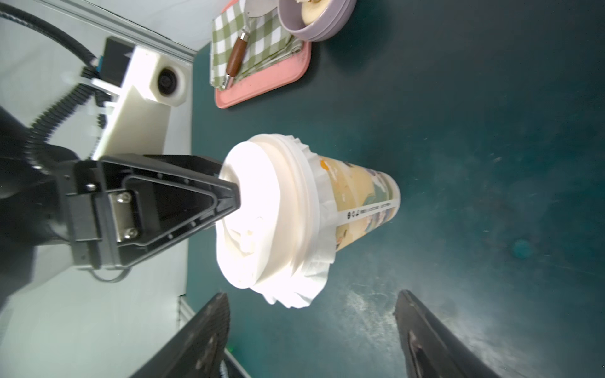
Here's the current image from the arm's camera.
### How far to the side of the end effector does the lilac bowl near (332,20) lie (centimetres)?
Just about 3.3 cm right.

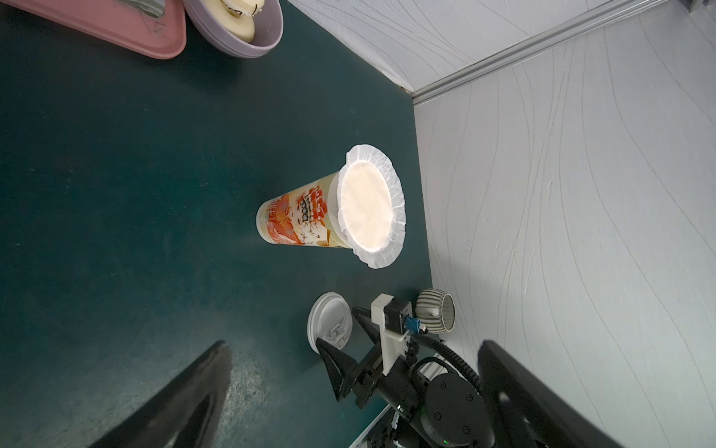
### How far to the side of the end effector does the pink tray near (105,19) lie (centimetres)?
Just about 23.4 cm left.

